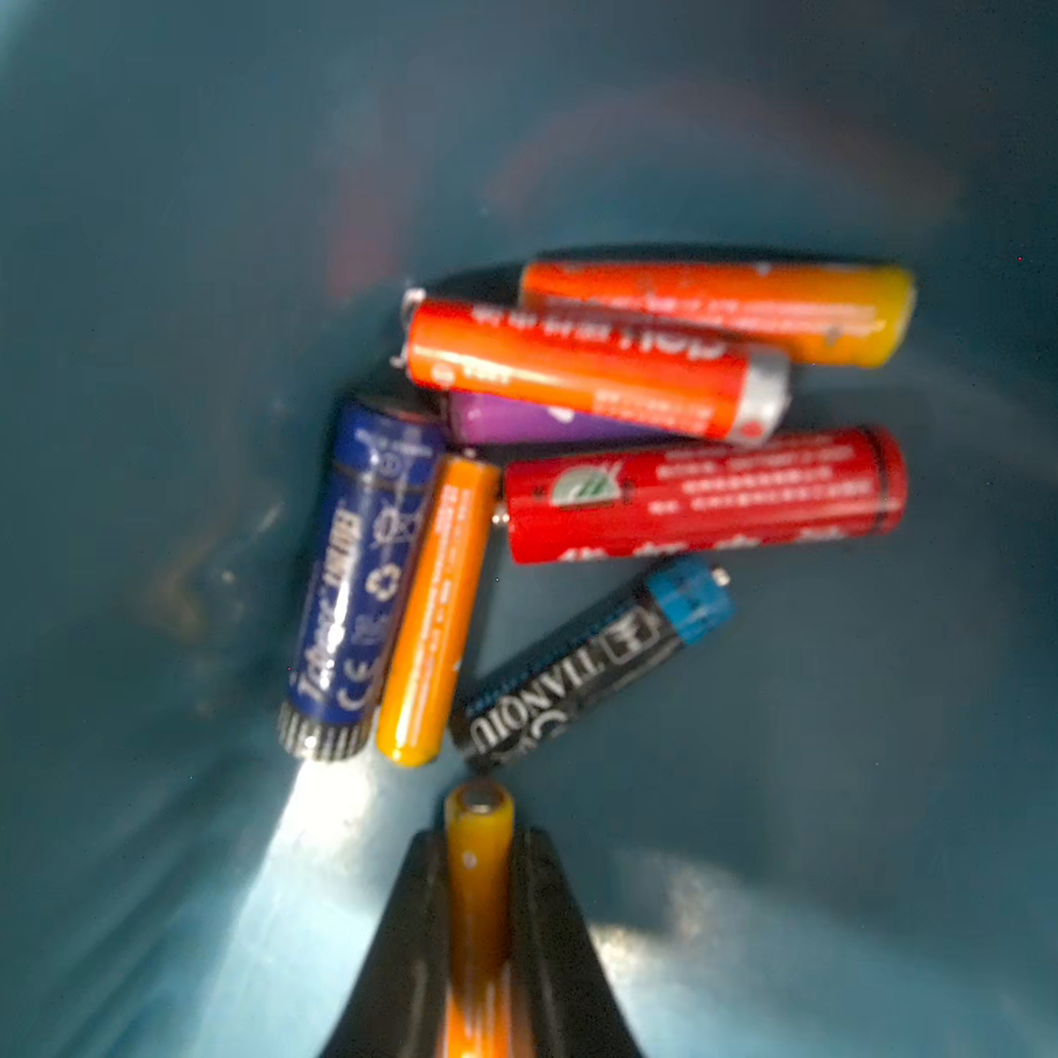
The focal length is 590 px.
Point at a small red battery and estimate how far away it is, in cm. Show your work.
Location: (818, 487)
Opposite edges: (507, 516), (907, 477)
Size in pixels = sqrt((907 - 507)**2 + (516 - 477)**2) = 402 px
Physical size ~ 4.6 cm
Distance from the camera = focal length * physical size / size in pixels = 590 * 4.6 / 402 = 6.8 cm
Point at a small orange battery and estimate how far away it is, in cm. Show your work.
Location: (836, 310)
Opposite edges: (522, 303), (909, 317)
Size in pixels = sqrt((909 - 522)**2 + (317 - 303)**2) = 387 px
Physical size ~ 4.2 cm
Distance from the camera = focal length * physical size / size in pixels = 590 * 4.2 / 387 = 6.4 cm
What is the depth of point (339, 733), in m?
0.081
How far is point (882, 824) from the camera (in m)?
0.084
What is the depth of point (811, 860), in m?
0.086
